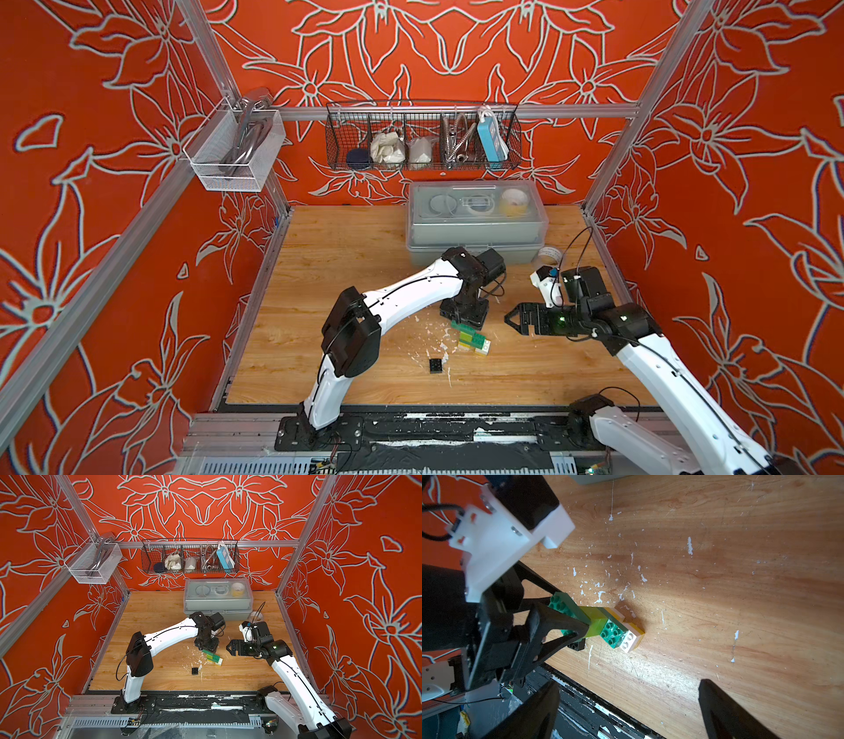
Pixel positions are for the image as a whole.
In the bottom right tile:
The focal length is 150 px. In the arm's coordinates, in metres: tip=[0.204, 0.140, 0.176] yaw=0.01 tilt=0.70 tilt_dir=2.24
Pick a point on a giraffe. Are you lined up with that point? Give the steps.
Giraffe: pixel (598, 621)
Going straight down, the gripper lands at: (675, 644)
Error right in the picture ~ -0.096 m
Error up in the picture ~ 0.035 m
Picture right, in the arm's axes = (cos(yaw), sin(yaw)) = (cos(0.01), sin(0.01)) = (1.000, 0.010)
Picture up, in the arm's axes = (-sin(yaw), cos(yaw)) = (-0.010, 1.000)
Move = error right * picture right + error up * picture up = -0.096 * (1.000, 0.010) + 0.035 * (-0.010, 1.000) = (-0.096, 0.034) m
Target = tip + move = (0.204, 0.140) + (-0.096, 0.034) = (0.108, 0.174) m
Distance to move = sqrt((-0.096)**2 + 0.034**2) = 0.102 m
Lined up (within 0.02 m)? 0.102 >= 0.02, so no
